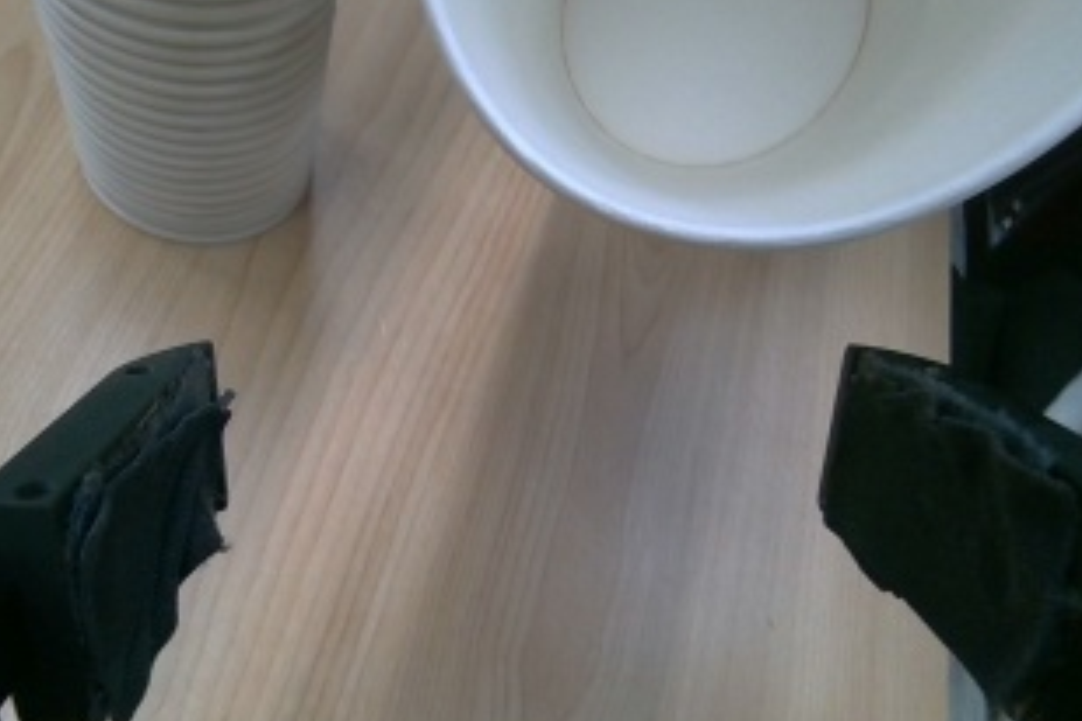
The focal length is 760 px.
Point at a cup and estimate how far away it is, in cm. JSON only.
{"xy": [187, 33], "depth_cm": 16.2}
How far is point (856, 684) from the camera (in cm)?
22.9
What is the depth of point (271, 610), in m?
0.198
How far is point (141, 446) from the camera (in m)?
0.078
